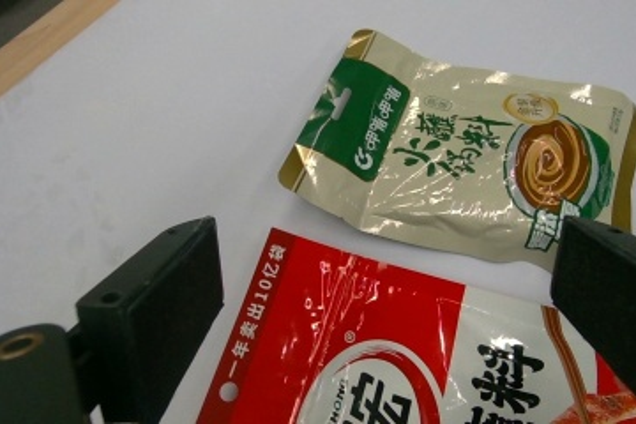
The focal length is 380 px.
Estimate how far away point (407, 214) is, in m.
0.20
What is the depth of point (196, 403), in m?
0.19
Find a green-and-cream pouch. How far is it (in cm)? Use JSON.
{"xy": [463, 166], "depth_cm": 20.7}
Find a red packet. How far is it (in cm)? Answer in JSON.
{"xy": [394, 352], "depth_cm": 18.0}
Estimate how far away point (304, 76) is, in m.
0.26
